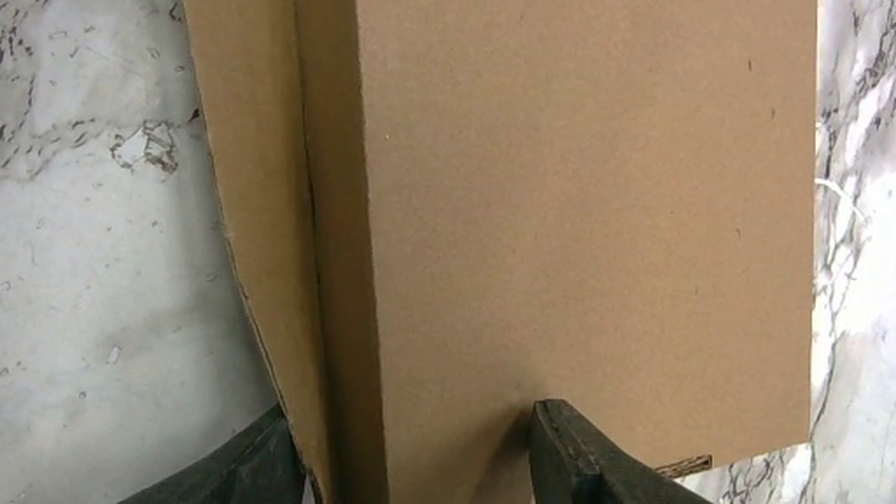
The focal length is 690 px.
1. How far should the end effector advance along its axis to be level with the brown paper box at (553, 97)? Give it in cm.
4.7 cm ahead.
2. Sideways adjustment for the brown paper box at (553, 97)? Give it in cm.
2.9 cm to the right, approximately.
